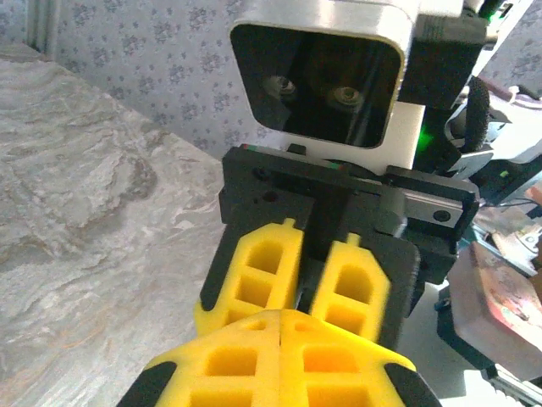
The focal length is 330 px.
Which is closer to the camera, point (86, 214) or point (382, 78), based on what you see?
point (382, 78)

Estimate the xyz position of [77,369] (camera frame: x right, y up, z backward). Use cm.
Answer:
(-22.3, -18.6, -37.0)

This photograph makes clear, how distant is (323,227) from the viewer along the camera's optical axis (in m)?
0.12

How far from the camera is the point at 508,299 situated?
671 millimetres

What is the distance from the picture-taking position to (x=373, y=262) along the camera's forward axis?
3.98 inches

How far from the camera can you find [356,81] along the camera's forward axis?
83 mm

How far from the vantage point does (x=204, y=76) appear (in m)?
0.73

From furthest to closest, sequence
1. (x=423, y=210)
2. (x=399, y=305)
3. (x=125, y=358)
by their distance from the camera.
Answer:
1. (x=125, y=358)
2. (x=423, y=210)
3. (x=399, y=305)

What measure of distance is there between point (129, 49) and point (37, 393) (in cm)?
67.2

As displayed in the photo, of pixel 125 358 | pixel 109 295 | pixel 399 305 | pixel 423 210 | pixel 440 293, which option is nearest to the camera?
pixel 399 305

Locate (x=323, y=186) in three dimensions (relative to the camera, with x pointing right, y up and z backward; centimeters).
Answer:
(1.7, 0.6, -11.8)

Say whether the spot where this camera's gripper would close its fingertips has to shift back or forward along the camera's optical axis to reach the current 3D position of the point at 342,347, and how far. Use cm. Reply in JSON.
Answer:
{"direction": "back", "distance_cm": 2.3}

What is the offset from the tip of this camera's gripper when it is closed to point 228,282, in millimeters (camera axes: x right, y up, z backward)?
(-16, 11, -10)

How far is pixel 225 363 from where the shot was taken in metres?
0.07

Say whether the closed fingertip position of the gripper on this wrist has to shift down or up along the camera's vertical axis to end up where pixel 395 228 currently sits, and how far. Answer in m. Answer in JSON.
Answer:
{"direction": "up", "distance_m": 0.027}

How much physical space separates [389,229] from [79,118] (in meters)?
0.69

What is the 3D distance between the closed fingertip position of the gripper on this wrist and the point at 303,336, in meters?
0.02

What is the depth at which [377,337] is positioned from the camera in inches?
3.59

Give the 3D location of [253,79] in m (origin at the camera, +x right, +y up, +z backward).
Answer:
(-0.006, 0.035, -0.094)

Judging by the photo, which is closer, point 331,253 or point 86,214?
point 331,253

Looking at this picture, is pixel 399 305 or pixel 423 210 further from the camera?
pixel 423 210

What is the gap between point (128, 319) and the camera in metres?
0.43

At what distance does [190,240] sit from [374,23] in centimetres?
54.1

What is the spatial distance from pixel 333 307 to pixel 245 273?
2.9cm

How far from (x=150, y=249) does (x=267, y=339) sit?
0.49 m

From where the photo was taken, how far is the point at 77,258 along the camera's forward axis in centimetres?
45.4

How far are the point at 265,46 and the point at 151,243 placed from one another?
0.50 meters
